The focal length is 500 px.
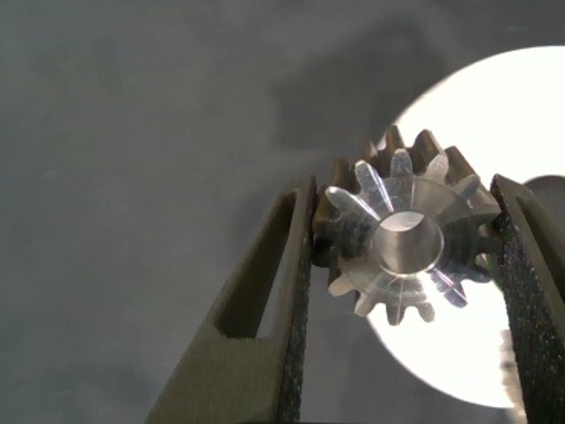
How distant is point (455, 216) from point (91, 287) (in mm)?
150

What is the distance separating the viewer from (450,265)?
108 millimetres

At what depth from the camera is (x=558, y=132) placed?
0.164 metres

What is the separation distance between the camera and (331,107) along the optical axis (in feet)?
0.582

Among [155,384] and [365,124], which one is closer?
[365,124]

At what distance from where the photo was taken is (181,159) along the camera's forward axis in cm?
18.8

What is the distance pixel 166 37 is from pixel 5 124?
6.6 centimetres

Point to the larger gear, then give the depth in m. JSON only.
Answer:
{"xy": [404, 242], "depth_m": 0.109}

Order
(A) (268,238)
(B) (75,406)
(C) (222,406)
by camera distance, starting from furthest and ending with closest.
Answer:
(B) (75,406), (A) (268,238), (C) (222,406)

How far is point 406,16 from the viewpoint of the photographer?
0.548 ft

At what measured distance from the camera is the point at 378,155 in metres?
0.114

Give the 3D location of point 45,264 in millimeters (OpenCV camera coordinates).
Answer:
(-88, 20, 203)

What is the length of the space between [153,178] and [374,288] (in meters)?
0.107

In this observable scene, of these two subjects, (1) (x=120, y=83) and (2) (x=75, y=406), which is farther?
(2) (x=75, y=406)

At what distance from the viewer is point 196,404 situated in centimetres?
7.0

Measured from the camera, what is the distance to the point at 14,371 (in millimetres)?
215

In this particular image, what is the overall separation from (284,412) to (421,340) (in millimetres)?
129

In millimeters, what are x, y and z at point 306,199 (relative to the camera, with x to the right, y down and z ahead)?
(6, -3, 112)
